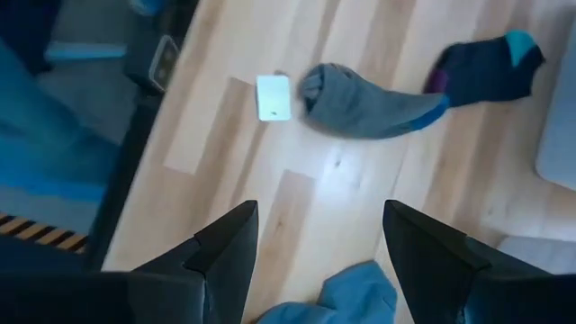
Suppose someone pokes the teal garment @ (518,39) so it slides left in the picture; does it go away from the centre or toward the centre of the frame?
toward the centre
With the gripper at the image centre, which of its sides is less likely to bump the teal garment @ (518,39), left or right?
left
